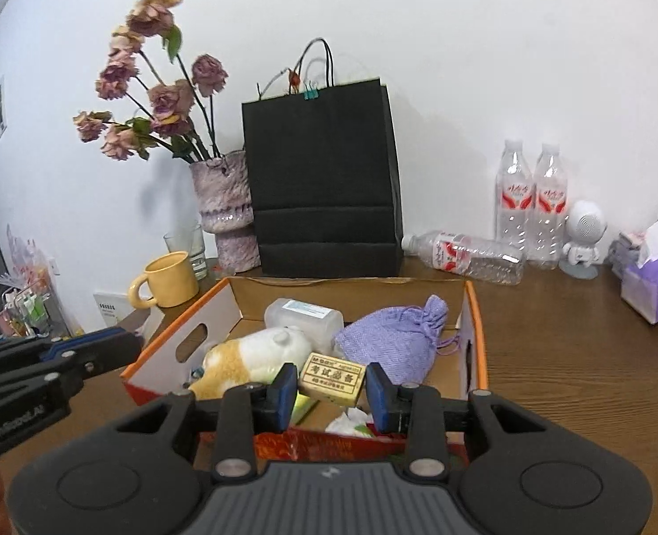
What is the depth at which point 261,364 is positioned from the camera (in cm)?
29.7

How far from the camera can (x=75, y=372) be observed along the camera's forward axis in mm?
108

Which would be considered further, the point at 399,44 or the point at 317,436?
the point at 399,44

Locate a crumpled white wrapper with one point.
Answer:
[349,421]

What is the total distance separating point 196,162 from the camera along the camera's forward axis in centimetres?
57.2

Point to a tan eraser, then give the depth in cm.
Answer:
(333, 379), 12.5 cm

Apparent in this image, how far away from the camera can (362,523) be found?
39mm

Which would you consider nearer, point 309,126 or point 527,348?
point 527,348

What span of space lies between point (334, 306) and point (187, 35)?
0.70 metres

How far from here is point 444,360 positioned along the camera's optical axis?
1.124 ft

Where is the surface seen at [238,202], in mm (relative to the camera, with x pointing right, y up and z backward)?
(-172, 125, -605)

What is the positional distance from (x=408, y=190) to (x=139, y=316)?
1.849ft

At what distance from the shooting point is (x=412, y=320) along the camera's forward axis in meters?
0.33

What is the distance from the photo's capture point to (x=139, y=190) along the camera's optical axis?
82.1 cm

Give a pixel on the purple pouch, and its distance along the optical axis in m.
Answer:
(389, 342), 0.307 m

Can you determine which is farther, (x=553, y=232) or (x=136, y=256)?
(x=136, y=256)

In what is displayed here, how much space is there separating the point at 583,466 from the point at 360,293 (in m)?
0.37

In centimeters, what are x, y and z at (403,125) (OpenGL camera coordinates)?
(13.4, 25.9, -54.7)

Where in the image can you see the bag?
(321, 173)

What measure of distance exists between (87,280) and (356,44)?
4.332 feet

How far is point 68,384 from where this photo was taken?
0.323 feet

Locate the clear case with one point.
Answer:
[305, 318]
